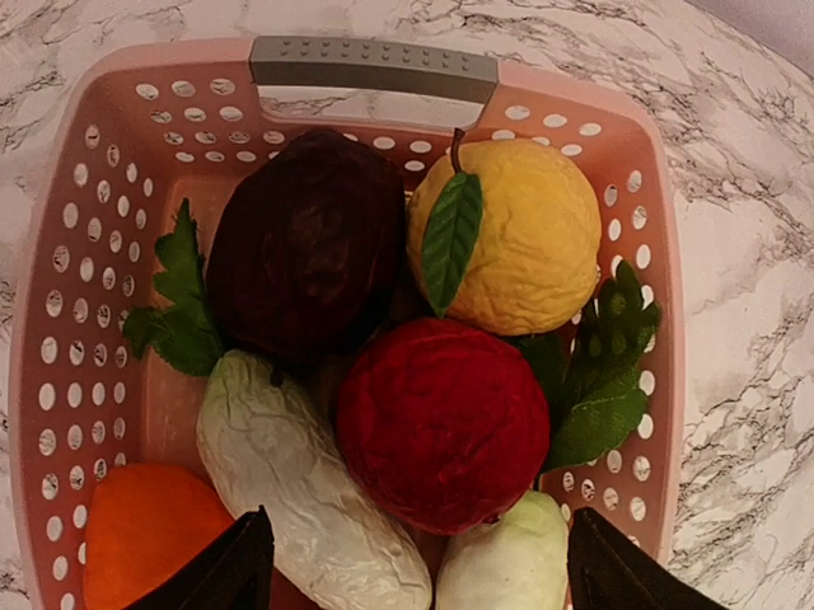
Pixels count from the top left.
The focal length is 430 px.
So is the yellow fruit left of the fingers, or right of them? right
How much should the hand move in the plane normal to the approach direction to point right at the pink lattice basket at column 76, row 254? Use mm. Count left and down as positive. [+116, -58]
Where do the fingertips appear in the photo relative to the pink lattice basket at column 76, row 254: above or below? below
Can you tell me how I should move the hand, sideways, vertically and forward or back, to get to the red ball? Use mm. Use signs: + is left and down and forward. [-6, -9, +30]
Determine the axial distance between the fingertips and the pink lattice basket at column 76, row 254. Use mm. 49
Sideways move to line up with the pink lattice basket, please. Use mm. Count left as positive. +116
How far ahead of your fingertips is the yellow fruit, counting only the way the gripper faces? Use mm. 60
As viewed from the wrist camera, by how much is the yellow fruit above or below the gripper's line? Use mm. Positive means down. -56
